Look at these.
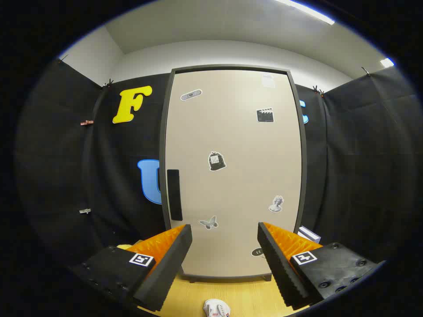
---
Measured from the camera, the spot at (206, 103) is 35.6 centimetres away.
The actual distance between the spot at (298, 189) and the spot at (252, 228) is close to 16.8 centimetres.
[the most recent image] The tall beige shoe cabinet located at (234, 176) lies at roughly 33.8 centimetres from the camera.
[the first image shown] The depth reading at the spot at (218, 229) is 33.8 centimetres.
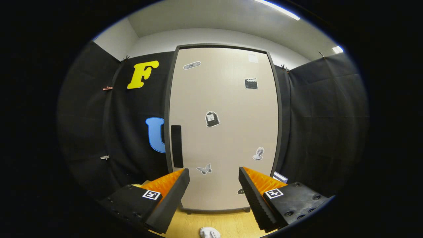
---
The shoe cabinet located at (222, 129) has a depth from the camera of 31.6 centimetres.
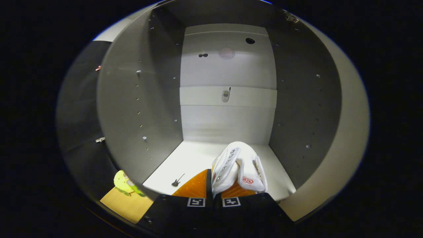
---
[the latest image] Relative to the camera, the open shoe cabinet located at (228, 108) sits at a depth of 33.7 centimetres.
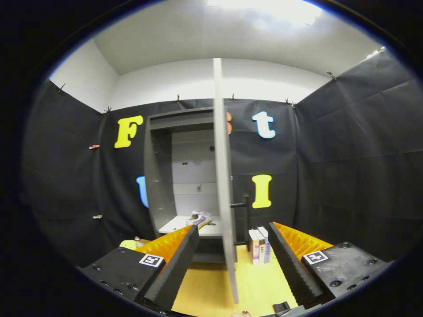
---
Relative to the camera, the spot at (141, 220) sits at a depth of 83.1 centimetres.
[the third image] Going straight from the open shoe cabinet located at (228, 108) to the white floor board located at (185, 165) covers 22.7 centimetres.
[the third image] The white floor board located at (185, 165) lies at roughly 25.0 centimetres from the camera.
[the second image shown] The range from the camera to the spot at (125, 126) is 66.7 centimetres.
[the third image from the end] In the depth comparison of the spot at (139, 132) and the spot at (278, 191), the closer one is the spot at (278, 191).
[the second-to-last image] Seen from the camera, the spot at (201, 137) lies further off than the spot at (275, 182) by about 20.4 centimetres.
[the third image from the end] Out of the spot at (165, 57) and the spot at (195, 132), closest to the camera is the spot at (195, 132).
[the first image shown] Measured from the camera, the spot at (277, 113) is 33.1 centimetres away.
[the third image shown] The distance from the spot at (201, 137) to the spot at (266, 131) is 22.8 centimetres.
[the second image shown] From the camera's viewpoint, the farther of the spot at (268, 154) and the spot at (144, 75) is the spot at (144, 75).
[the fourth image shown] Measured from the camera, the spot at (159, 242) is 10.1 centimetres away.
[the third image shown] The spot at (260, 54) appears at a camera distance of 26.6 centimetres.
